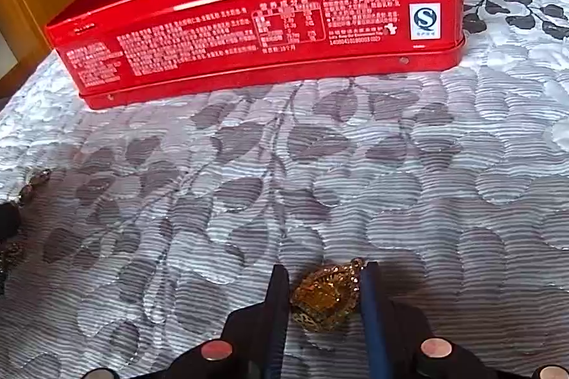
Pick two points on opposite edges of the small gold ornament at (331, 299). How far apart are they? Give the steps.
Physical size ≈ 2.0 cm
Opposite edges: (323, 267), (338, 326)
Size in the image = √((338 - 323)² + (326 - 267)²) = 61 px
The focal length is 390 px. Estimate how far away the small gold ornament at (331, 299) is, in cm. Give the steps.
Distance = focal length × physical size / size in the image = 390 × 2.0 / 61 = 12.8 cm
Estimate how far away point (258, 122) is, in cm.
19.2
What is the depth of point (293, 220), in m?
0.15
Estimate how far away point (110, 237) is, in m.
0.16
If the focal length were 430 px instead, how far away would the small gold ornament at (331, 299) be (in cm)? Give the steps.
Distance = focal length × physical size / size in the image = 430 × 2.0 / 61 = 14.1 cm
